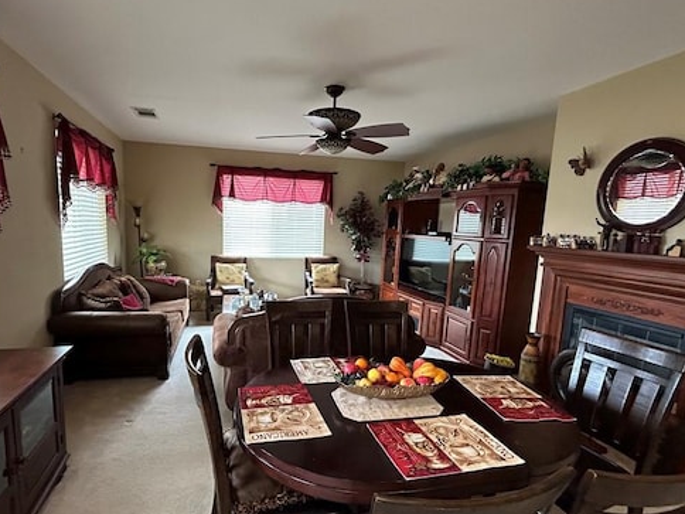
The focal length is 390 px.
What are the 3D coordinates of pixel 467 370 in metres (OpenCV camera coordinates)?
(0.64, 0.60, 2.09)

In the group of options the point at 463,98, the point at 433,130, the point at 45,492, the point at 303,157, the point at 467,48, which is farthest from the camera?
the point at 303,157

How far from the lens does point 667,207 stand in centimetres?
273

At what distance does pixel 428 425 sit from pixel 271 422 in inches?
22.9

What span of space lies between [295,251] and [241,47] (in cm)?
420

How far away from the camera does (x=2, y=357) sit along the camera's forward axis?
190cm

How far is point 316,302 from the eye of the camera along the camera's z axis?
2280mm

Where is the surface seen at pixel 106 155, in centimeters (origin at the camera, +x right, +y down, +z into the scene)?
(-278, -120, 436)

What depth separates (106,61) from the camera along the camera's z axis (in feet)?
8.95

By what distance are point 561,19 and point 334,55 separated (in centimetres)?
129

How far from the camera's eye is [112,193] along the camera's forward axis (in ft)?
15.3

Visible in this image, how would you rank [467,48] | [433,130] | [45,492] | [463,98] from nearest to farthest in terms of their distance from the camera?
1. [45,492]
2. [467,48]
3. [463,98]
4. [433,130]

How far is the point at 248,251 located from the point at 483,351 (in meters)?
3.82

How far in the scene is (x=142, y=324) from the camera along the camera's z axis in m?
3.16

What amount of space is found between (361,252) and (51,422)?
5251 millimetres

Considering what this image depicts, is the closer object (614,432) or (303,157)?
(614,432)

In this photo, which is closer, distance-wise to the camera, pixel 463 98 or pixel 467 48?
pixel 467 48

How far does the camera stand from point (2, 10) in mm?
2032

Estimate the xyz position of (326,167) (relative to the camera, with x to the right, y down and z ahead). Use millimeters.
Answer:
(-305, -1466, 6547)

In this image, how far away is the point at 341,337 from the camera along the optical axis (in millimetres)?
2342

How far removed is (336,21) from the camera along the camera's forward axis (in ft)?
7.37

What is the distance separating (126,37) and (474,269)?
3646mm

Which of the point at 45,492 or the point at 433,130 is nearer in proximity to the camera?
the point at 45,492
